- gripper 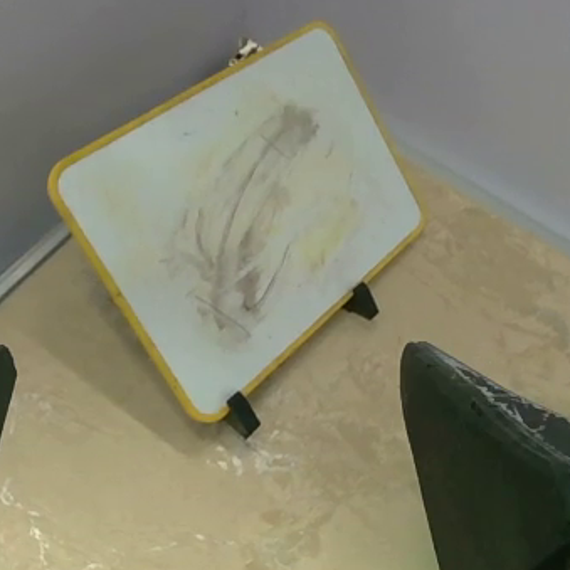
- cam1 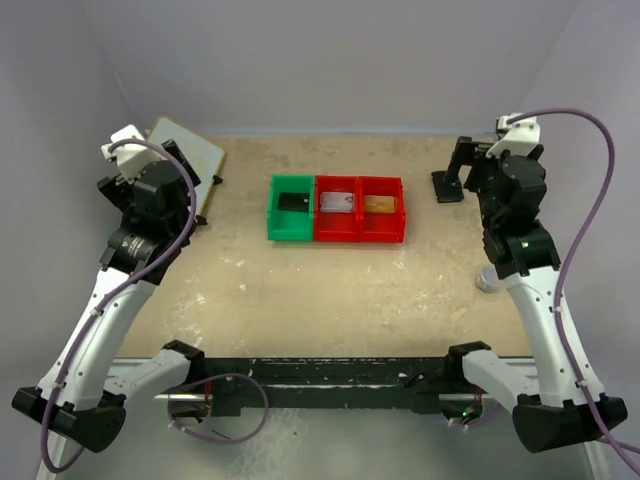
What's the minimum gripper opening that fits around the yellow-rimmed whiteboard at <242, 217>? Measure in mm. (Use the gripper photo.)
Around 210 mm across.
